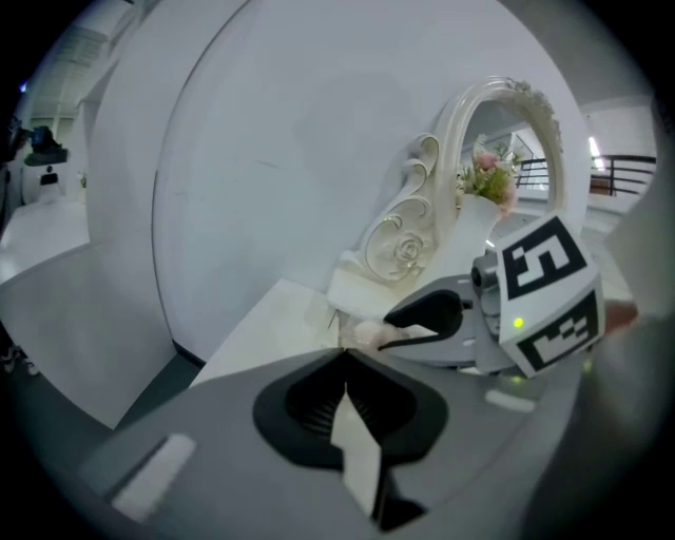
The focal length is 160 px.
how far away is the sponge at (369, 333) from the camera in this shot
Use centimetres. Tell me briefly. The estimated depth of the sponge at (369, 333) from the camera is 16.8 centimetres.
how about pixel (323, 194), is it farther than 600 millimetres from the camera No
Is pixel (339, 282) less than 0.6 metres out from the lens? Yes
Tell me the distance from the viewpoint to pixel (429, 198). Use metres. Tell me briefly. From the viewpoint of this photo, pixel (429, 198) is 0.273 metres away.
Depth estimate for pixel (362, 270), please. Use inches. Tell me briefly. Pixel (362, 270) is at a depth of 13.0 inches.
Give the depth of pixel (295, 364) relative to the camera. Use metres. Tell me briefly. Pixel (295, 364) has a depth from the camera of 0.079 metres.
